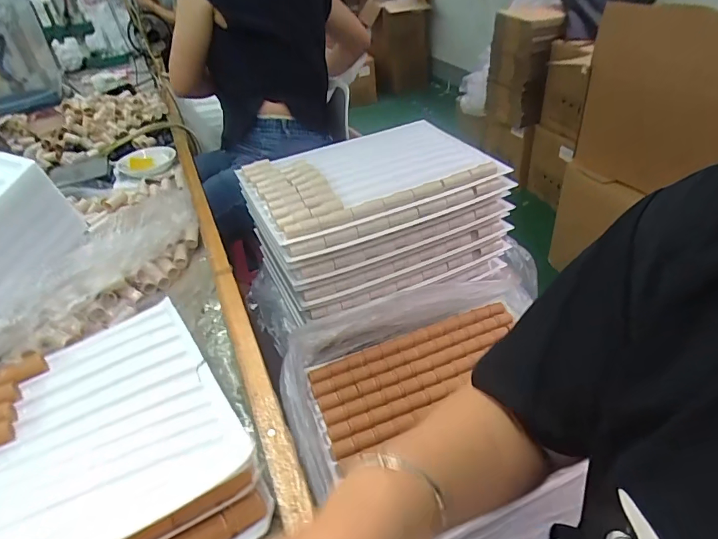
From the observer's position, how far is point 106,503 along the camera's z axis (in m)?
0.338

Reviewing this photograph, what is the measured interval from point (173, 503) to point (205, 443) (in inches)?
2.54

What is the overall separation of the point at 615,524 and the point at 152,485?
323 millimetres

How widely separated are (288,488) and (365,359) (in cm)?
41.8

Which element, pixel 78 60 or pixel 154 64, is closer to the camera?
pixel 154 64

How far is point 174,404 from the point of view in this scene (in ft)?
1.467

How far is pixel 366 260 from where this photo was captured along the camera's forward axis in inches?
30.34

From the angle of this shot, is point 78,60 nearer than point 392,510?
No

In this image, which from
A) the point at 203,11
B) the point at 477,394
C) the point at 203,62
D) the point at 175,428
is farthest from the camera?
the point at 203,62

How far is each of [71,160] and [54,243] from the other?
56.9 centimetres

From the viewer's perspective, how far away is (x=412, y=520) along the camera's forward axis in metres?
0.244

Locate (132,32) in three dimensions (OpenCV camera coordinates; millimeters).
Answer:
(-700, -731, 1364)

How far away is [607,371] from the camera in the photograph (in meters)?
0.231

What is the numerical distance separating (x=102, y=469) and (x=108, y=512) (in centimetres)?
5.5

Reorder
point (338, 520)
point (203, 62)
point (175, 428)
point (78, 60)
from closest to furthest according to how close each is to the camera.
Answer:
point (338, 520) → point (175, 428) → point (203, 62) → point (78, 60)

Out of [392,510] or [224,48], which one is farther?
[224,48]

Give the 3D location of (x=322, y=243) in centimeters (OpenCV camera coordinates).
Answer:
(-5.8, -4.2, 70.9)

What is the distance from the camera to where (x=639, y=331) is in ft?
0.691

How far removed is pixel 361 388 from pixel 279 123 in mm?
659

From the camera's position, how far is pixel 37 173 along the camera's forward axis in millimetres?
574

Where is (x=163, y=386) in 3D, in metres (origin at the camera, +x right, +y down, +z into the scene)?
(-0.208, 0.125, 0.471)

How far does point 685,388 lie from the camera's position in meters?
0.187

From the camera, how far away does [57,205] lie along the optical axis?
60.2 centimetres
